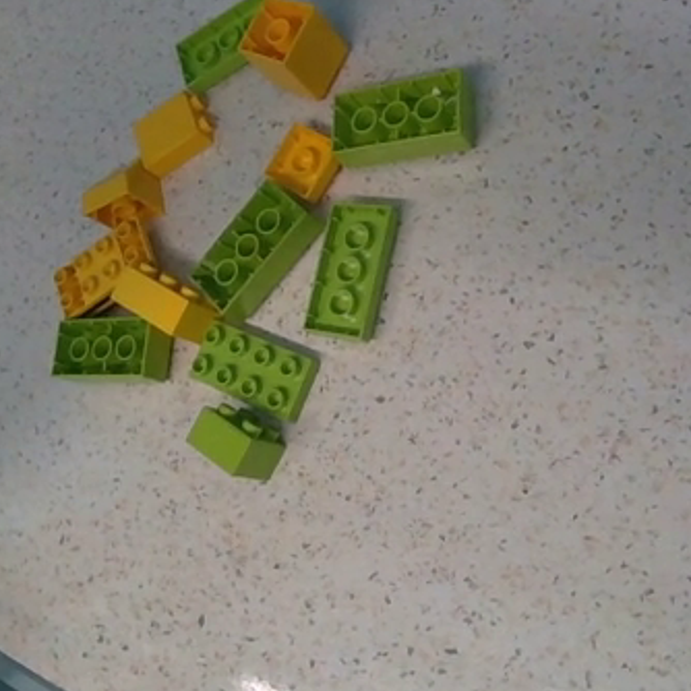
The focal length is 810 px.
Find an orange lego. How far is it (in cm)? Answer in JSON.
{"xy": [292, 44], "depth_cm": 38.5}
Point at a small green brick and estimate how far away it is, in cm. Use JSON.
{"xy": [274, 230], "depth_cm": 38.8}
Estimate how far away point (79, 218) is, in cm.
48.3
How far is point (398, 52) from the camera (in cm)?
40.5
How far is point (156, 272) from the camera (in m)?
0.41
